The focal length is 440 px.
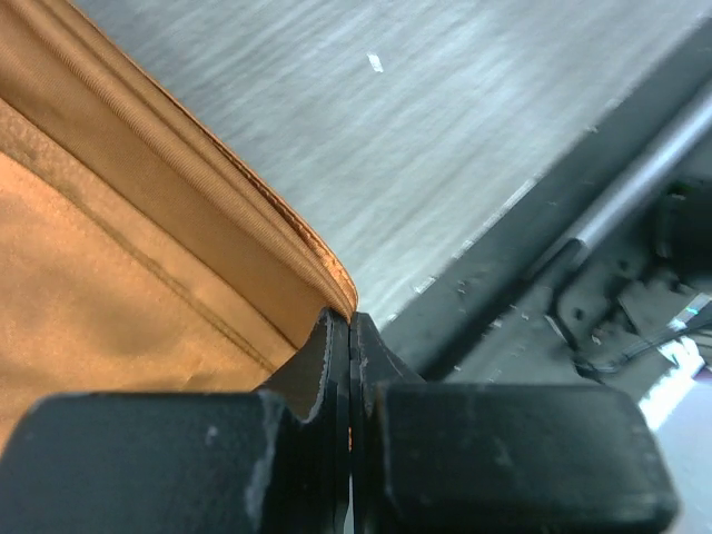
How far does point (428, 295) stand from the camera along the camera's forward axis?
0.720 ft

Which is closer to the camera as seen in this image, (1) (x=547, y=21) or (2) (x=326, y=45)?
(2) (x=326, y=45)

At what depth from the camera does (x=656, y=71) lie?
0.855 ft

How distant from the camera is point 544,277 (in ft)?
0.773

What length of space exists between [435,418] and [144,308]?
6.24 inches

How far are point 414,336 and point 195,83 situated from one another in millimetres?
149

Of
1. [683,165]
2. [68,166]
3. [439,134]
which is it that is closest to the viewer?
[68,166]

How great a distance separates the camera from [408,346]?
8.54 inches

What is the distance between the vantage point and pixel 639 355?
244 mm

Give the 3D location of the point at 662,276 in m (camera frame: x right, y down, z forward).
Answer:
(0.173, 0.004, 0.245)

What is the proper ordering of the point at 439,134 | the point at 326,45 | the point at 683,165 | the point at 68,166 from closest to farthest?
the point at 68,166
the point at 326,45
the point at 439,134
the point at 683,165

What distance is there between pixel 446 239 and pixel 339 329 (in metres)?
0.103

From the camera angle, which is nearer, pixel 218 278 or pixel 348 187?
pixel 218 278

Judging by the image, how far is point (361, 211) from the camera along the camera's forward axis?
0.654 ft

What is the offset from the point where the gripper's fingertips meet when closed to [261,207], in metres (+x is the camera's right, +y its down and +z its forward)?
(-0.034, -0.042, 0.021)

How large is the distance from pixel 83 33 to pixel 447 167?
6.11 inches

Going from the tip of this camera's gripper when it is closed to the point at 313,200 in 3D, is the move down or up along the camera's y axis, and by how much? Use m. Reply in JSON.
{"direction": "up", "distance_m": 0.048}

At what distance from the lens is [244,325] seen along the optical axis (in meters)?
0.179

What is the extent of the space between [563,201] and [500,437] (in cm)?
25.7

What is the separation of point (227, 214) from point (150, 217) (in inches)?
1.15

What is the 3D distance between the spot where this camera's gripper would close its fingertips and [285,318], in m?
0.043

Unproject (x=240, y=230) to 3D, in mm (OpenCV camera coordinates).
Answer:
(-46, -15, 171)

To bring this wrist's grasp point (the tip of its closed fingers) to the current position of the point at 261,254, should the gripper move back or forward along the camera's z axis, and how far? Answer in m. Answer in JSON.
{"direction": "forward", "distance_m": 0.025}

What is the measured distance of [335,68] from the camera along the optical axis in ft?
0.630

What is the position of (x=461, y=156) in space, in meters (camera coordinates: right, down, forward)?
(0.051, -0.056, 0.215)

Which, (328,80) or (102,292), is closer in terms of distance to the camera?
(102,292)

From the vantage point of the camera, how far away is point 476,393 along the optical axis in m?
0.035
